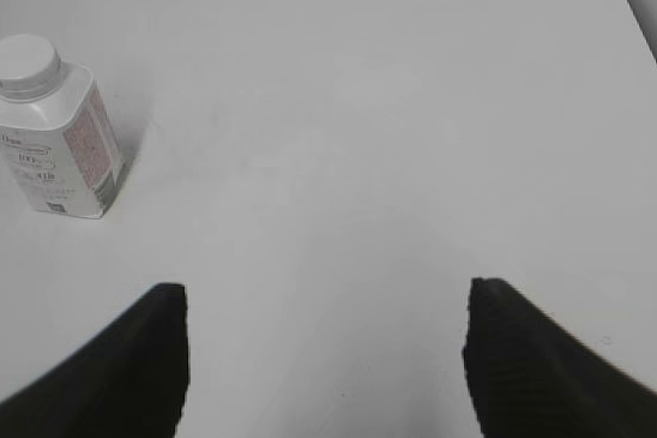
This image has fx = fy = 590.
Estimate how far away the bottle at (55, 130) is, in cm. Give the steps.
Real span ≈ 12.7 cm
Opposite edges: (0, 39), (105, 212)
Span in the image = √((105 − 0)² + (212 − 39)²) = 202 px
Distance from the camera = focal length × real span ÷ span in the image = 590 × 12.7 ÷ 202 = 37.1 cm
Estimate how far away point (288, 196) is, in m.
0.435
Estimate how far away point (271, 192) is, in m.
0.436
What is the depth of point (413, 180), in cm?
44.8
